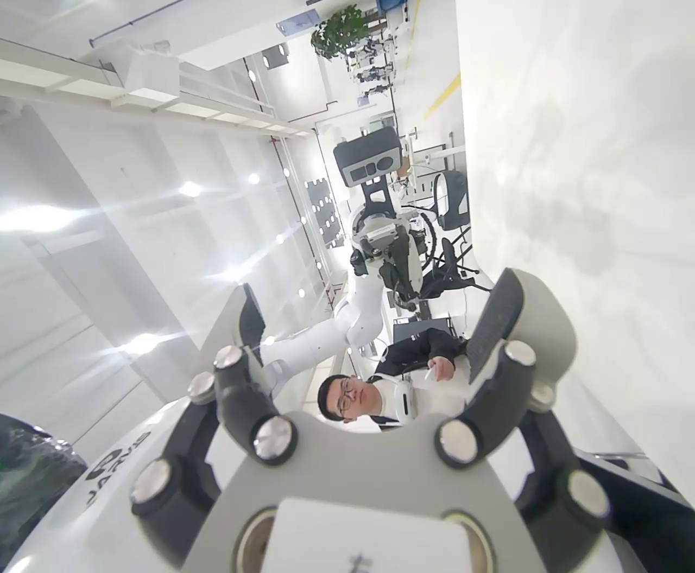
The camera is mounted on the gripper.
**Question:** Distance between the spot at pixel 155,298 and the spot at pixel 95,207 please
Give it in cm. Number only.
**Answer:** 133

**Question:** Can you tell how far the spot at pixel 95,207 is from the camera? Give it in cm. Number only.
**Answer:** 304

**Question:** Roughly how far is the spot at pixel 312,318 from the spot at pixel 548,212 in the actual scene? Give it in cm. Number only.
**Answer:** 729

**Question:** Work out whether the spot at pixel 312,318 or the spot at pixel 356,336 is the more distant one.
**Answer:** spot at pixel 312,318

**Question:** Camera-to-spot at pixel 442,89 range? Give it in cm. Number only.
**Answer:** 304

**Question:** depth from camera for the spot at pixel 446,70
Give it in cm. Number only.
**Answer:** 281

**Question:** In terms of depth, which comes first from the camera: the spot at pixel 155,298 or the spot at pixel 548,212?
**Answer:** spot at pixel 548,212

